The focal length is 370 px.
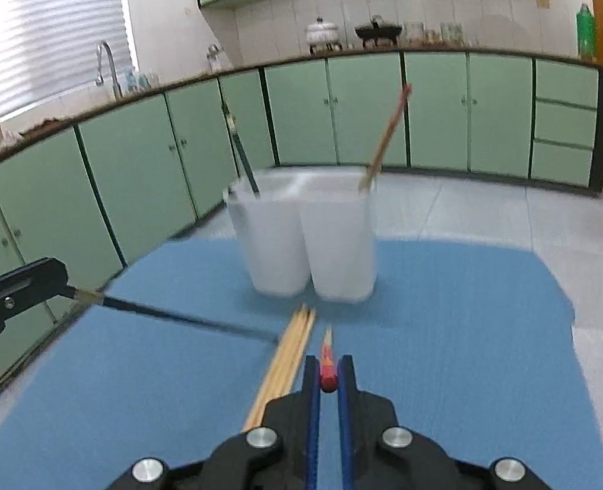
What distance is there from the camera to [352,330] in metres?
0.34

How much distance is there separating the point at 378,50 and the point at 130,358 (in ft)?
6.48

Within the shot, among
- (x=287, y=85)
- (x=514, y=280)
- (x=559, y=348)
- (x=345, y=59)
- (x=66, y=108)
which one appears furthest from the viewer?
(x=287, y=85)

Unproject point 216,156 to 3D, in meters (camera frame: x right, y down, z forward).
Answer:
(-0.471, -0.495, 1.952)

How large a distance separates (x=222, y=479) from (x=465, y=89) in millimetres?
2040

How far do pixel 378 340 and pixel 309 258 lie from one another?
4.31 inches

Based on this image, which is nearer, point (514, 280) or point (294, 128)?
point (514, 280)

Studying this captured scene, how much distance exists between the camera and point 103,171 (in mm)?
1365

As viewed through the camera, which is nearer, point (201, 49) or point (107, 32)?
point (107, 32)

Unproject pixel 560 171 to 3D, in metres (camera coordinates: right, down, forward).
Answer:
(1.398, -0.442, 1.599)

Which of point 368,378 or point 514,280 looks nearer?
point 368,378

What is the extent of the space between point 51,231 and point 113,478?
4.252 feet

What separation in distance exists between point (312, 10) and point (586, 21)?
1.84 metres

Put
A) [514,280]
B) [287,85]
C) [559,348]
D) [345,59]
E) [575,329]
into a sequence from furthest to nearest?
[287,85] → [345,59] → [575,329] → [514,280] → [559,348]

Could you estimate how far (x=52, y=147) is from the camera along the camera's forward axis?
1138mm

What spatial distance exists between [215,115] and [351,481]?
204.9 cm

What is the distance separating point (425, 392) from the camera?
0.857 feet

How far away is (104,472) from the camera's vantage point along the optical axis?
22.8 centimetres

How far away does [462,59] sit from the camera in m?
1.60

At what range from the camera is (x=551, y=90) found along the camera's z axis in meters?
1.42

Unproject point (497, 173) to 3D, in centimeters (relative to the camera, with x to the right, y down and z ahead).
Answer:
(108.9, -42.5, 181.9)

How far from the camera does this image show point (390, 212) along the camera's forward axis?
1.69 m

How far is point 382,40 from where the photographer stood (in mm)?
1979
